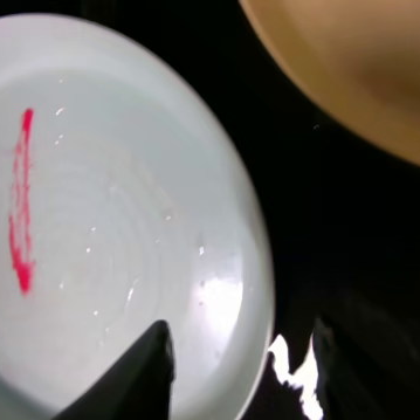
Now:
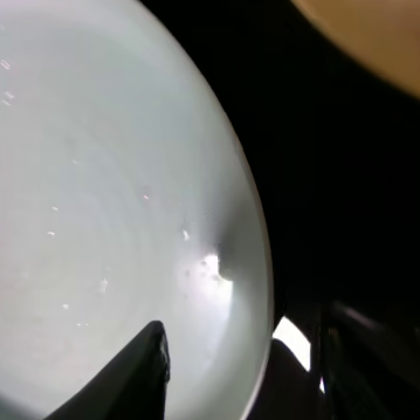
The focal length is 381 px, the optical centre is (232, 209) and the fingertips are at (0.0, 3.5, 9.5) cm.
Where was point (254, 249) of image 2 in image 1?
[260, 264]
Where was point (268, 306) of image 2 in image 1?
[271, 311]
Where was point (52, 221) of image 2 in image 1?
[88, 239]
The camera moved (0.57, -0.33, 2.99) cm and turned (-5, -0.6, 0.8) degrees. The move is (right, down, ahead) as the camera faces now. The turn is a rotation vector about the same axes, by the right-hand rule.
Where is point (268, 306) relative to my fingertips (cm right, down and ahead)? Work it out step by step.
Same point in image 1: (271, 311)
Lens distortion: small
Without the rotation = (271, 311) rotated by (5, 0.6, -0.8) degrees = (275, 276)
Parallax in y = 276 - 306 = -30 px
Pixels from centre = 276 - 209 = 67 px
Depth = (focal length * move down - pixels from centre * move ahead) / parallax = (381 * (-0.33) - 67 * 2.99) / (-30) = (-125.73 - 200.33) / (-30) = -326.06 / (-30) = 10.9 cm
Right of the camera = (x - centre x) * depth / focal length = (268 - 232) * 10.9 / 381 = 1.0 cm
Down from the camera = (y - centre y) * depth / focal length = (306 - 209) * 10.9 / 381 = 2.8 cm
Offset = (right, down, depth) - fingertips = (1.0, 2.8, 10.9) - (0.0, 3.5, 9.5) = (1.0, -0.7, 1.4) cm
Between the fingers? no
